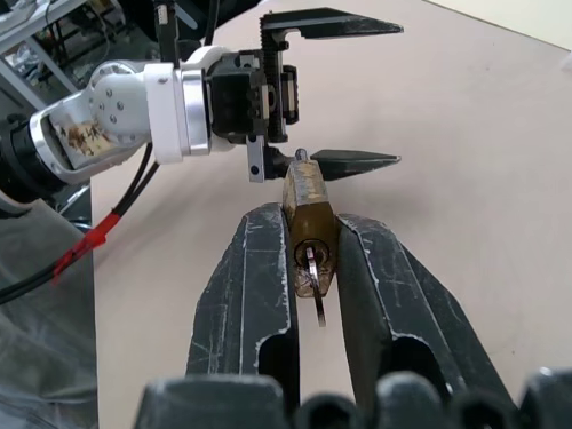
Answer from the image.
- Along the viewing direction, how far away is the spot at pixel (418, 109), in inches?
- About 13.3 in
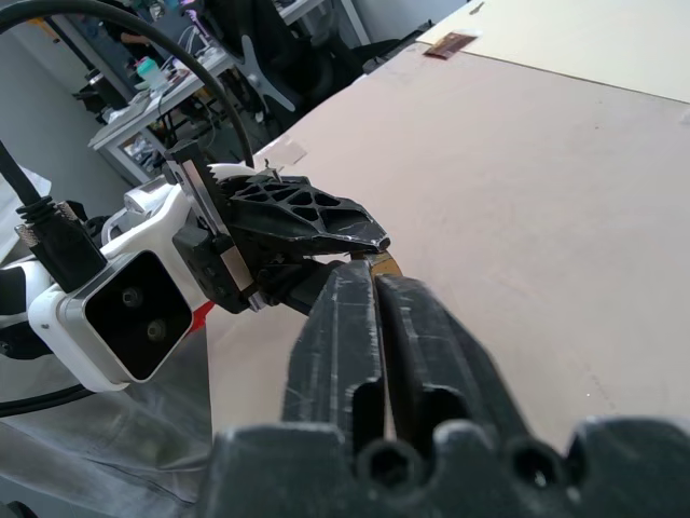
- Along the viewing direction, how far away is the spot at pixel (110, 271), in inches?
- About 6.2 in
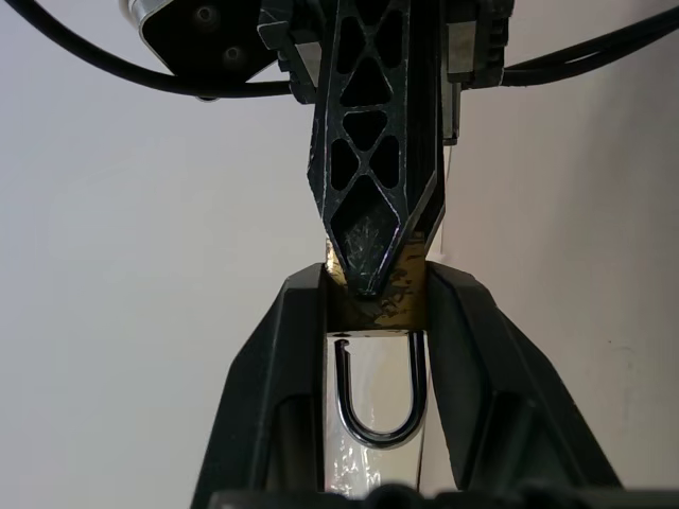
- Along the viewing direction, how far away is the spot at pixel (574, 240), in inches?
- About 8.7 in
